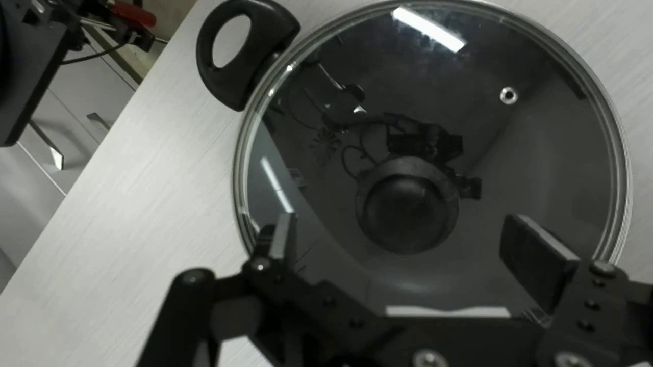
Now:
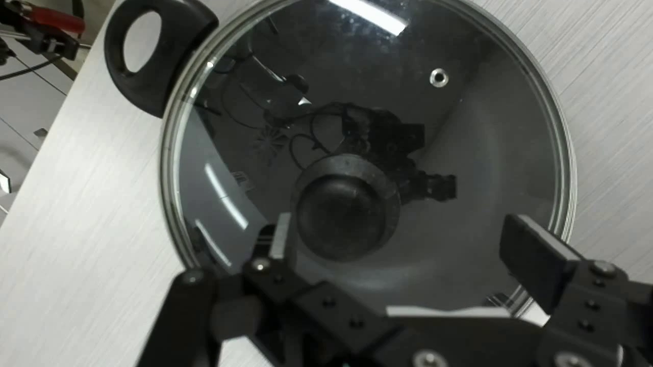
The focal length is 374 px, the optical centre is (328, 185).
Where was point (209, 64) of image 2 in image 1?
[289, 67]
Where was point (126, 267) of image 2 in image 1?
[175, 248]
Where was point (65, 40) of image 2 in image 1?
[143, 33]
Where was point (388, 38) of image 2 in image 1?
[464, 56]
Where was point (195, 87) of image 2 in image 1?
[274, 87]
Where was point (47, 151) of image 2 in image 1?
[115, 133]
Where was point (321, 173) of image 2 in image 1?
[390, 172]
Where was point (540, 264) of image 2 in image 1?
on the gripper
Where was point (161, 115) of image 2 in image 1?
[241, 109]
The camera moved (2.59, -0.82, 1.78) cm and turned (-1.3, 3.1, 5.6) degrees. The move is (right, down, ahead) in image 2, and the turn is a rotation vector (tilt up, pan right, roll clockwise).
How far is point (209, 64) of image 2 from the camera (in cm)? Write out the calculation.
In image 1: (289, 67)
Lens distortion: small
With the camera's turn undone = (289, 67) rotated by (1.3, -3.1, -5.6) degrees = (256, 62)
Disparity in x = 256 - 209 = 47 px
Pixels from centre = 256 - 328 = -72 px
Depth = (focal length * move right - pixels from centre * move ahead) / disparity = (374 * 2.59 - (-72) * 1.78) / 47 = (968.66 - (-128.16)) / 47 = 1096.82 / 47 = 23.3 cm
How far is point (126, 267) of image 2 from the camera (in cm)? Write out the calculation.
In image 1: (175, 248)
Lens distortion: small
With the camera's turn undone = (175, 248) rotated by (1.3, -3.1, -5.6) degrees = (158, 257)
Disparity in x = 158 - 126 = 32 px
Pixels from centre = 158 - 328 = -170 px
Depth = (focal length * move right - pixels from centre * move ahead) / disparity = (374 * 2.59 - (-170) * 1.78) / 32 = (968.66 - (-302.6)) / 32 = 1271.26 / 32 = 39.7 cm
